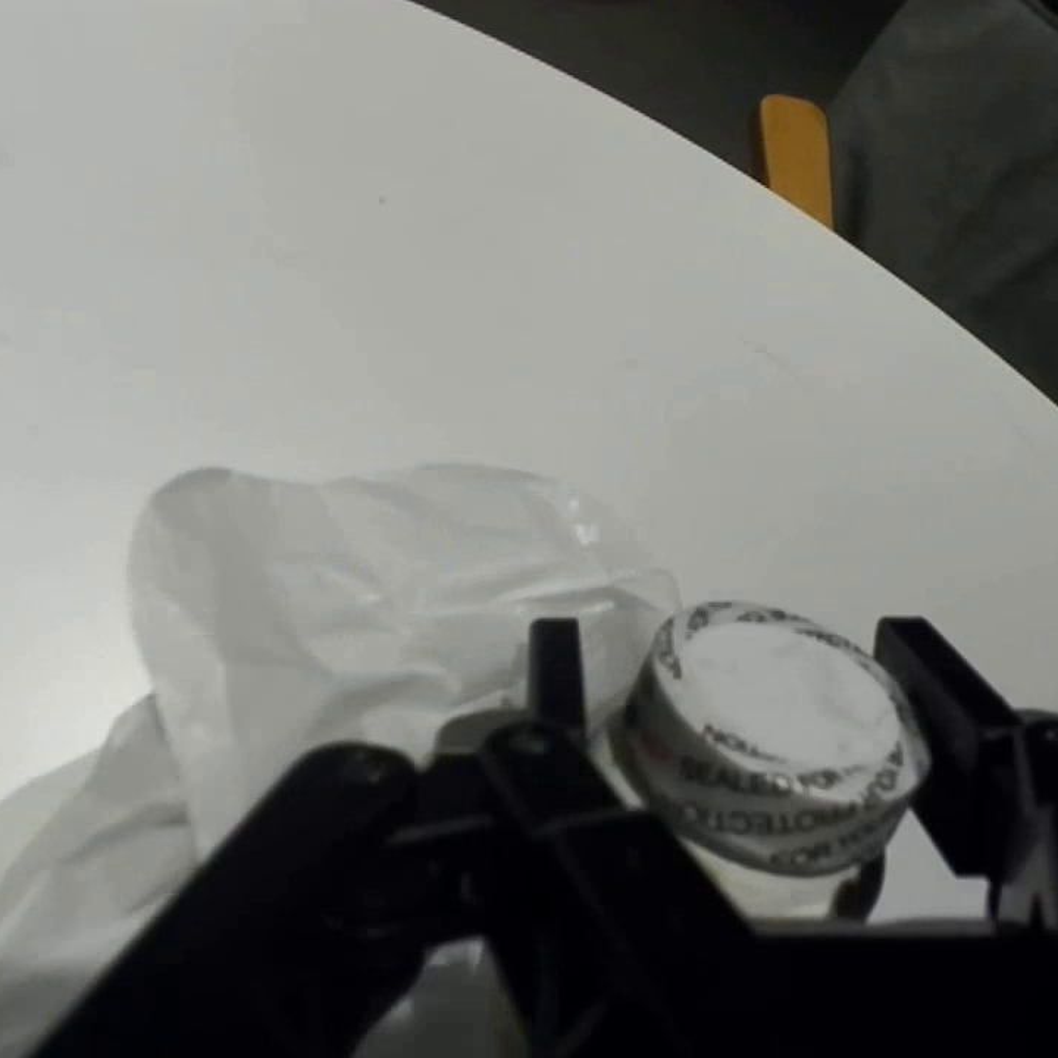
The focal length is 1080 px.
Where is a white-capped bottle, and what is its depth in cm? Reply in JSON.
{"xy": [791, 706], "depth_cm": 14.4}
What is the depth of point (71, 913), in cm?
16.2
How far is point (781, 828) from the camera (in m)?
0.136
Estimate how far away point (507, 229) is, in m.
0.323
